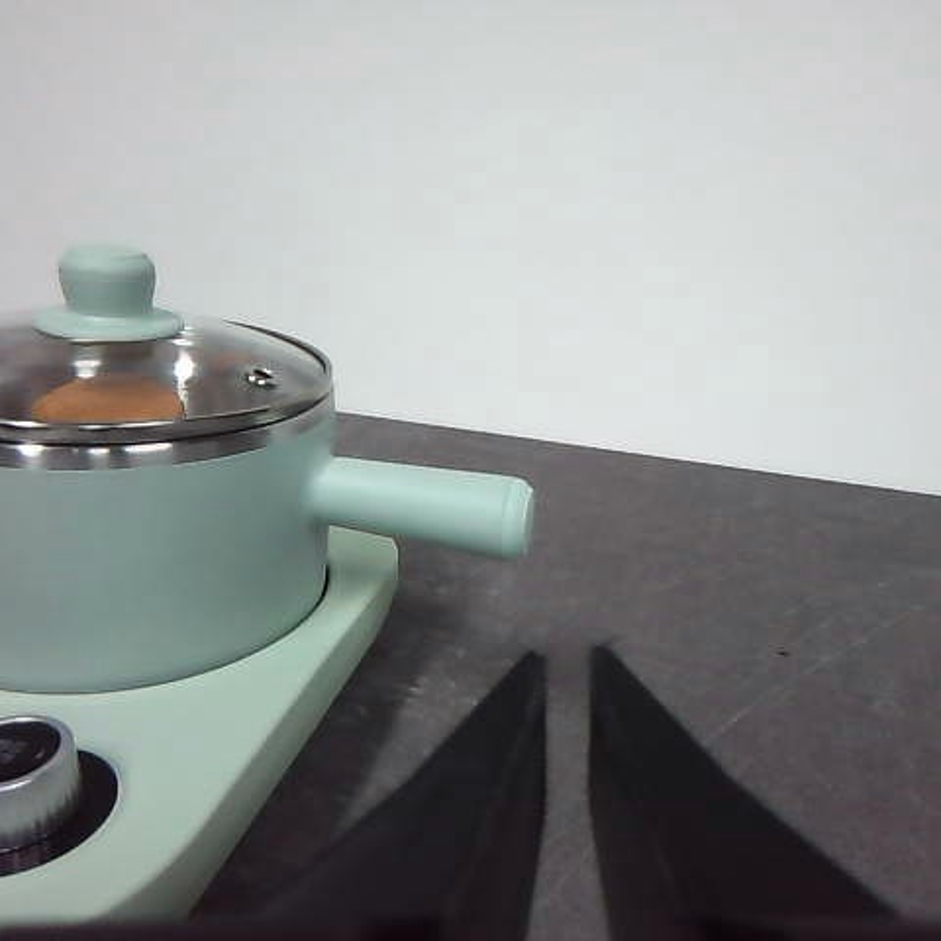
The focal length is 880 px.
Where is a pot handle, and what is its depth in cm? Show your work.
Pixel: (422, 506)
Edge pixels: (310, 489), (531, 520)
Size in the image = √((531 - 310)² + (520 - 489)²) = 223 px
Physical size ≈ 8.3 cm
Distance = focal length × physical size / size in the image = 880 × 8.3 / 223 = 32.8 cm
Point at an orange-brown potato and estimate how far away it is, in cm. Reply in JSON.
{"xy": [108, 402], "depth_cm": 27.7}
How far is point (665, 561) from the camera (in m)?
0.558
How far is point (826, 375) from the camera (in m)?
0.711
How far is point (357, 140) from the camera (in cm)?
70.6
